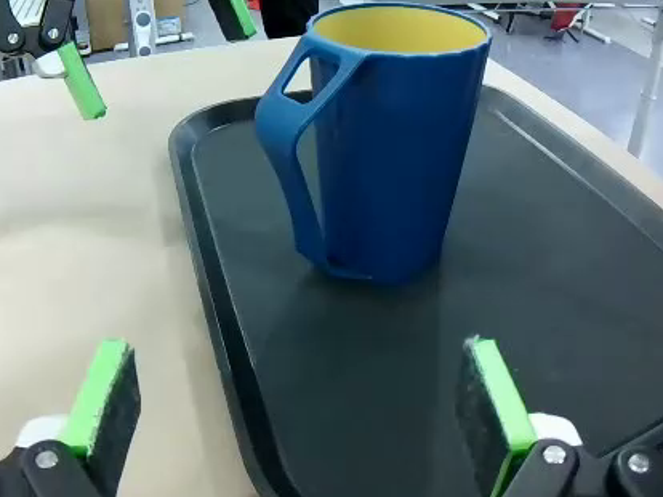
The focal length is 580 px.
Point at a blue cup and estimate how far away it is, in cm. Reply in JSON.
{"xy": [396, 68], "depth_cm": 20.6}
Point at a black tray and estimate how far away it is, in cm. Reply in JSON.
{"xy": [631, 335], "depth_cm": 23.7}
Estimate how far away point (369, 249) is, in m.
0.261
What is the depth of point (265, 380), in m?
0.228
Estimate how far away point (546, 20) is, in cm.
362.3
